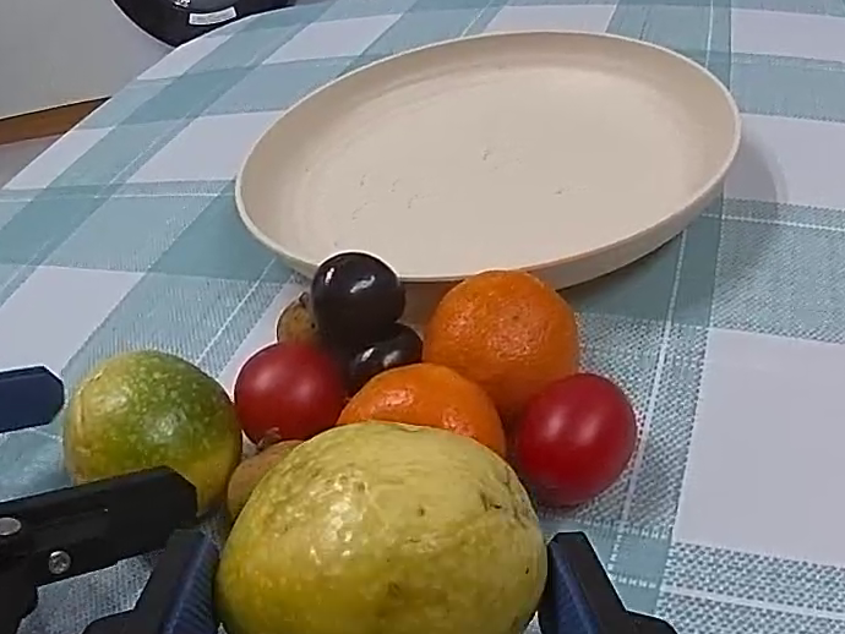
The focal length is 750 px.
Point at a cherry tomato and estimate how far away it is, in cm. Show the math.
Position in the image: (577, 431)
Edges: (543, 388), (605, 488)
Size in the image = sqrt((605 - 543)^2 + (488 - 388)^2) = 118 px
Real size: about 2.7 cm
Distance from the camera = focal length * real size / size in the image = 750 * 2.7 / 118 = 17.2 cm
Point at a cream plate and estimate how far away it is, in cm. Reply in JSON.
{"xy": [557, 154], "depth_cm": 29.0}
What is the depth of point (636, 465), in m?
0.184
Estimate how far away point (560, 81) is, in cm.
33.0
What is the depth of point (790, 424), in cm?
17.9
